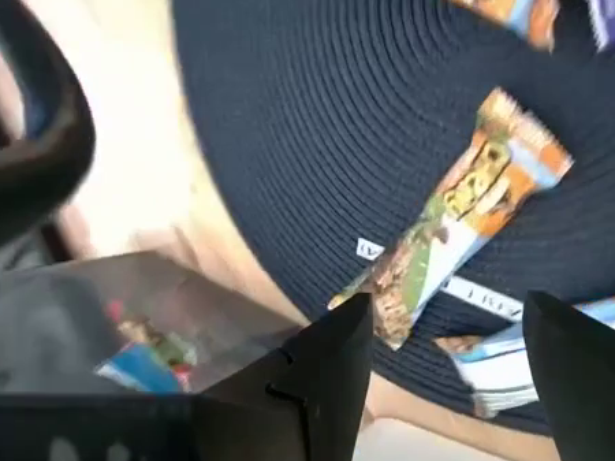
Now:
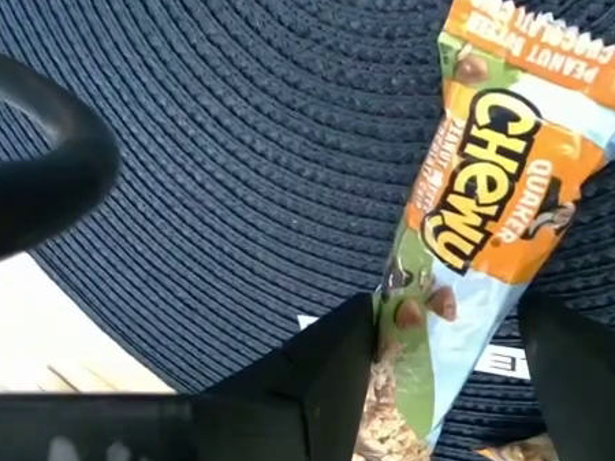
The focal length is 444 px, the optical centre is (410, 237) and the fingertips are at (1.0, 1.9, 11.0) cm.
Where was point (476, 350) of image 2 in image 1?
[452, 266]
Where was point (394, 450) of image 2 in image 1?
[390, 318]
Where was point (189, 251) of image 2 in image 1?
[308, 185]
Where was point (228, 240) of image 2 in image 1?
[333, 185]
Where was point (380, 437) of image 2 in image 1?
[386, 306]
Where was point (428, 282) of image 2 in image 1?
[438, 223]
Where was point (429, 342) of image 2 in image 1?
[429, 254]
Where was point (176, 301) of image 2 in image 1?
[287, 213]
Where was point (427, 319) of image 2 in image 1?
[432, 241]
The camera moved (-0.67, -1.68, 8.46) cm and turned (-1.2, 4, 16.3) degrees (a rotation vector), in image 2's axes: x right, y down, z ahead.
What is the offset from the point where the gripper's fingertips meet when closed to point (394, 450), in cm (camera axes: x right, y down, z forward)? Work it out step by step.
Same point in image 1: (390, 318)
Lens distortion: small
With the camera's turn undone = (390, 318) rotated by (1.2, -4, -16.3) degrees = (382, 316)
Disparity in y = 316 − 450 = -134 px
Pixels from centre = 316 − 237 = 79 px
Depth = (focal length × move down − pixels from centre × move ahead) ÷ disparity = (444 × (-1.68) − 79 × 8.46) ÷ (-134) = (-745.92 − 668.34) ÷ (-134) = -1414.26 ÷ (-134) = 10.6 cm
Right of the camera = (x − centre x) × depth ÷ focal length = (394 − 410) × 10.6 ÷ 444 = -0.4 cm
Down from the camera = (y − centre y) × depth ÷ focal length = (450 − 237) × 10.6 ÷ 444 = 5.1 cm
From the fingertips = (right, down, depth) − fingertips = (-0.4, 5.1, 10.6) − (1.0, 1.9, 11.0) = (-1.4, 3.2, -0.4) cm
Between the fingers? no
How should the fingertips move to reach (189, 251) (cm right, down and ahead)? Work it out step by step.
Same point in image 1: (308, 185)
Lens distortion: small
With the camera's turn undone = (308, 185) rotated by (1.2, -4, -16.3) degrees = (263, 210)
Disparity in x = 263 − 189 = 74 px
Pixels from centre = 263 − 410 = -147 px
Depth = (focal length × move right − pixels from centre × move ahead) ÷ disparity = (444 × (-0.67) − (-147) × 8.46) ÷ 74 = (-297.48 − (-1243.62)) ÷ 74 = 946.14 ÷ 74 = 12.8 cm
Right of the camera = (x − centre x) × depth ÷ focal length = (189 − 410) × 12.8 ÷ 444 = -6.4 cm
Down from the camera = (y − centre y) × depth ÷ focal length = (251 − 237) × 12.8 ÷ 444 = 0.4 cm
From the fingertips = (right, down, depth) − fingertips = (-6.4, 0.4, 12.8) − (1.0, 1.9, 11.0) = (-7.4, -1.5, 1.8) cm
Between the fingers? no
